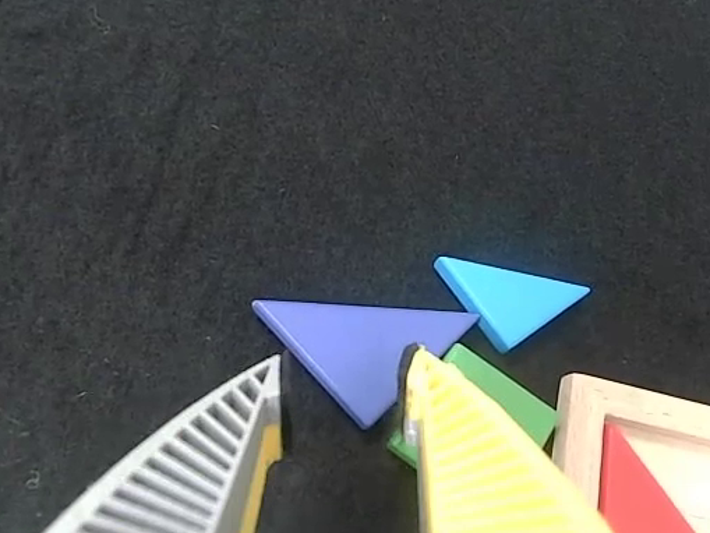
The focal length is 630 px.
Input: Pick the farther one: the blue-violet triangle @ <367, 334> or point <522, 110>.
Output: Point <522, 110>.
Input: I'm checking: point <537, 339> further than 10 cm from the camera?
Output: Yes.
Input: Give me the range from the camera to point <413, 268>.
Output: 20 cm.
Input: How far off is point <278, 288> from whoever took this picture?
Output: 19 cm.
Input: distance camera point <426, 11>
Output: 24 cm.
Input: Camera distance of point <342, 66>?
Output: 22 cm.
